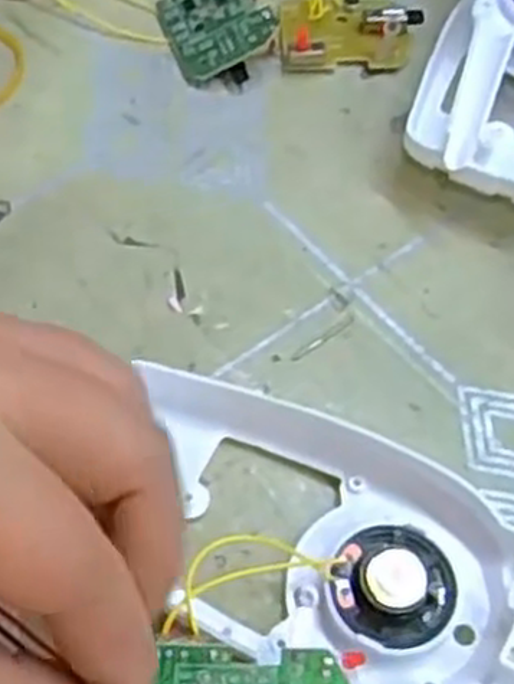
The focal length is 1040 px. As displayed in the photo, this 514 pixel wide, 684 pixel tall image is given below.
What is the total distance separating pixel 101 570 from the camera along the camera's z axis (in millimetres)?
179

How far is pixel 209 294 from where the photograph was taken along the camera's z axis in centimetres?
29.5

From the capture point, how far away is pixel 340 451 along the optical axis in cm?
25.9

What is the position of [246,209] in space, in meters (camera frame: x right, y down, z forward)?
(-0.003, -0.040, 0.313)

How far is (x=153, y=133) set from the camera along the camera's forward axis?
1.073 ft

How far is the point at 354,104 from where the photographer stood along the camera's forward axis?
0.338 m

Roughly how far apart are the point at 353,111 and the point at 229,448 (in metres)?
0.128

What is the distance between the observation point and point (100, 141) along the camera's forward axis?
1.058ft

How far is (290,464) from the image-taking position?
0.266 metres

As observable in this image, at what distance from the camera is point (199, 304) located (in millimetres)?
293

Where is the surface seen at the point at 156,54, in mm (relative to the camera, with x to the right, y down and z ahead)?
(-34, -96, 346)

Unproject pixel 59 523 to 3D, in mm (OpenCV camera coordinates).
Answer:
(-33, 30, 174)

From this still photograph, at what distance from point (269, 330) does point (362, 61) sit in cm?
11.1

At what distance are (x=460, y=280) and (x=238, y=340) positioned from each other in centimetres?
6.8

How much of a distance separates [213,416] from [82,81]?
0.134 m

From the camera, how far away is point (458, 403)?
0.281 metres
